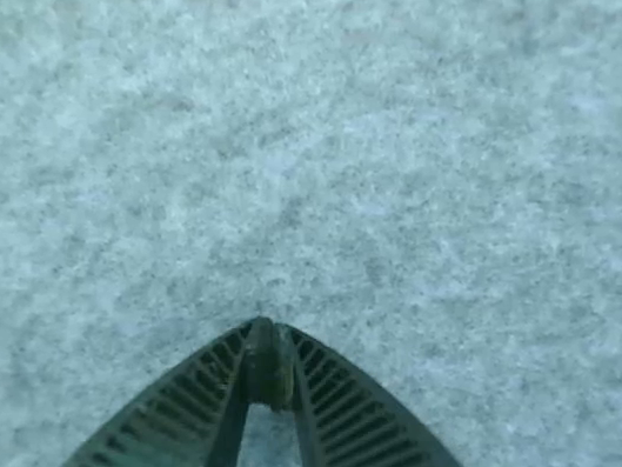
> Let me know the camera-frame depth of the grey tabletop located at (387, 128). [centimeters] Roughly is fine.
Its depth is about 13 centimeters.
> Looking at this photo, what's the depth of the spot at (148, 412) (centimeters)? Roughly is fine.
Somewhere near 9 centimeters.
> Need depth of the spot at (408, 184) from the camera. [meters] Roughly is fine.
Estimated at 0.13 meters.
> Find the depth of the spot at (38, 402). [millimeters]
Roughly 128 millimeters.
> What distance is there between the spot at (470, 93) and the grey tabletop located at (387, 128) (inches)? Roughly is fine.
Close to 1 inch.
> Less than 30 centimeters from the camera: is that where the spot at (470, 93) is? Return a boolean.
True
